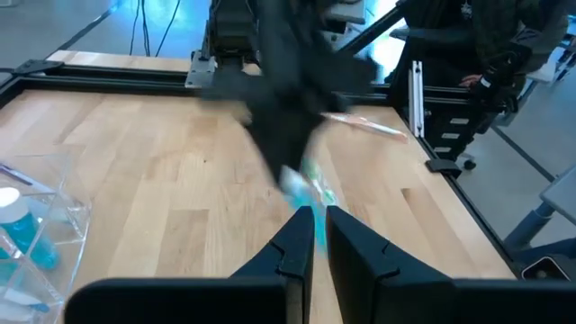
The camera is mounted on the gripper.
[request] Give the horizontal offset in the image from the fingertips to the small blue bottle near (19, 223). Answer in metres.
[reply] 0.237 m left, roughly.
[request] vertical offset of the small blue bottle near (19, 223) from the tool axis in the tool frame? Answer in metres.
[reply] 0.073 m down relative to the gripper axis.
[request] Tell me the along-axis distance from the gripper's tips to the small blue bottle near (19, 223). Answer in metres.
[reply] Close to 0.113 m.
